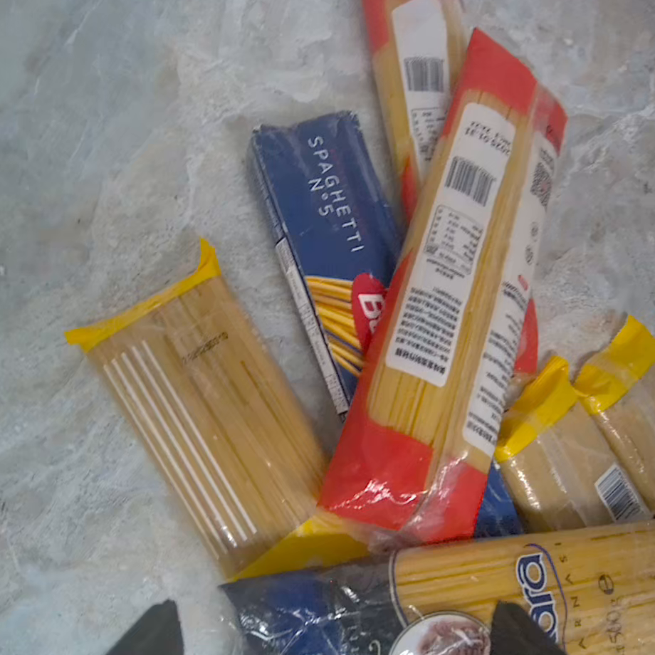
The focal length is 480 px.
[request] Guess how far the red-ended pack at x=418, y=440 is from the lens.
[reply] 24.3 cm
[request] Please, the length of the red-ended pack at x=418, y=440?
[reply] 27.8 cm
